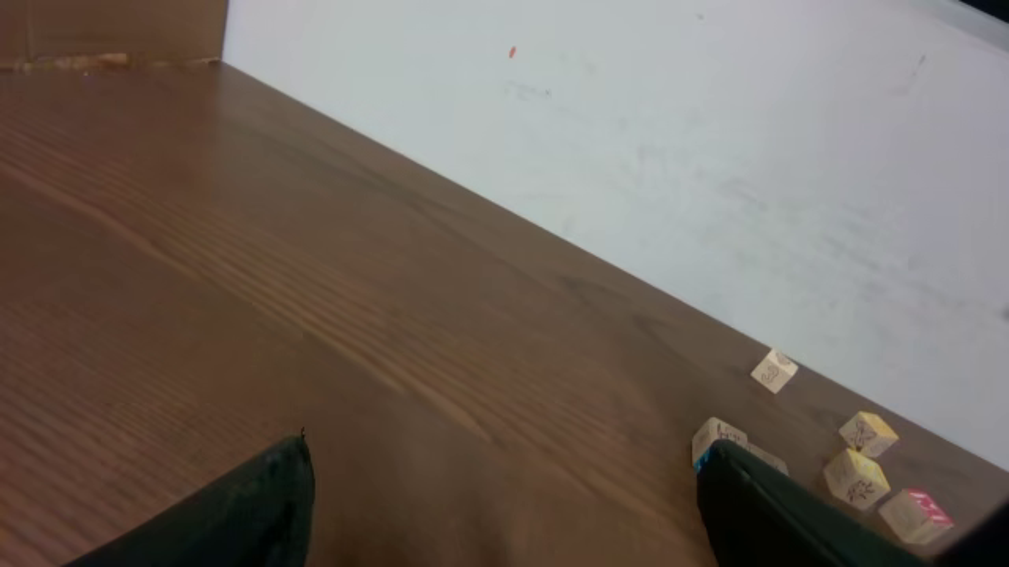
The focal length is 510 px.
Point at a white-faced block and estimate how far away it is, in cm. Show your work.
Pixel: (856, 481)
Opposite edges: (839, 497), (874, 463)
Apparent size = sqrt((874 - 839)**2 + (497 - 463)**2) = 49 px
True size ~ 4.0 cm
Depth = focal length * true size / apparent size = 510 * 4.0 / 49 = 41.6 cm
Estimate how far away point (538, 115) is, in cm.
57.5
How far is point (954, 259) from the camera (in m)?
0.517
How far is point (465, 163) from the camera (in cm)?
62.0
